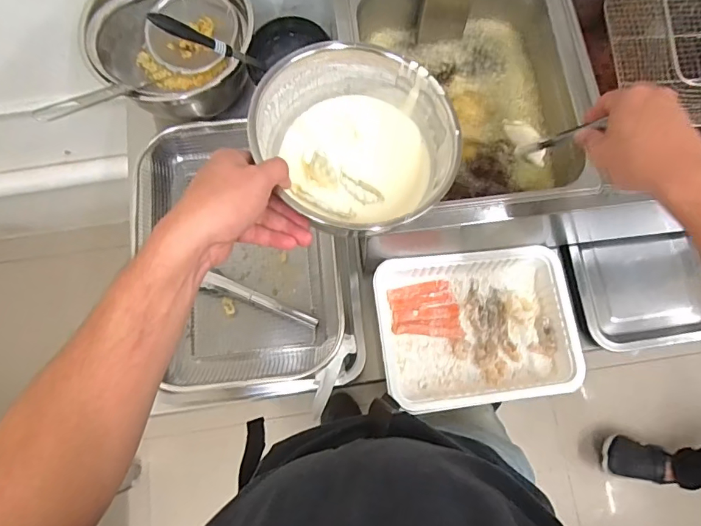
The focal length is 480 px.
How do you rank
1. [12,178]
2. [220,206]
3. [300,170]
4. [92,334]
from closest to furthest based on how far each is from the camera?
1. [92,334]
2. [220,206]
3. [300,170]
4. [12,178]

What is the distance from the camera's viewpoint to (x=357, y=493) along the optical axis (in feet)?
0.962

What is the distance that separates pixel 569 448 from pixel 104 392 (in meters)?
1.371

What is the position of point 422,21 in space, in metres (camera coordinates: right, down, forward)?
(0.094, -0.315, 0.632)

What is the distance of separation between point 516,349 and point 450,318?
0.098 m

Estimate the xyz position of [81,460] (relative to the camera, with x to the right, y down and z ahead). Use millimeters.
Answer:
(-175, 129, 312)

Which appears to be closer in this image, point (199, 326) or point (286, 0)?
point (199, 326)

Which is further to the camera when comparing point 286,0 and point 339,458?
point 286,0

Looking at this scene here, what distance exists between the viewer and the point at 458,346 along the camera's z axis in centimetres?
64.5

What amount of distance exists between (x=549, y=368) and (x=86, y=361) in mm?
555

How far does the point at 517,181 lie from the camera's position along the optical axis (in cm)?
62.2

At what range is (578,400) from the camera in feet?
4.464

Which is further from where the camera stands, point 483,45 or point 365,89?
point 483,45

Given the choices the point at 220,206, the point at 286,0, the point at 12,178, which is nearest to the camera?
the point at 220,206

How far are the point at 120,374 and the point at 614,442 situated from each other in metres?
1.316

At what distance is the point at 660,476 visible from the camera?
1.201 m

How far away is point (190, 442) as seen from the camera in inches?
54.56

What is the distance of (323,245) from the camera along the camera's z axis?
0.713 m

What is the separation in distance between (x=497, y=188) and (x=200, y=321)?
44.5 centimetres

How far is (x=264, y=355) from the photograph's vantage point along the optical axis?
66.9cm

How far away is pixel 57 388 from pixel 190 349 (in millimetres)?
355

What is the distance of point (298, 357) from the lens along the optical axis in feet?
2.155

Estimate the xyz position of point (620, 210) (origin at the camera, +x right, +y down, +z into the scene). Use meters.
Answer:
(0.427, -0.083, 0.744)
